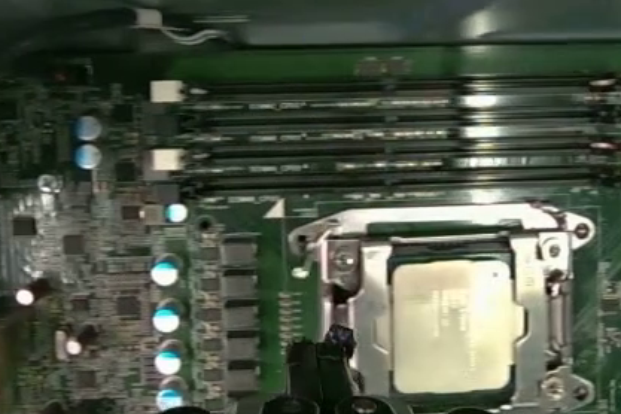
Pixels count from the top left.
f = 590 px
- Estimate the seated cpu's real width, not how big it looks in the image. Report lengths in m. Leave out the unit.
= 0.041
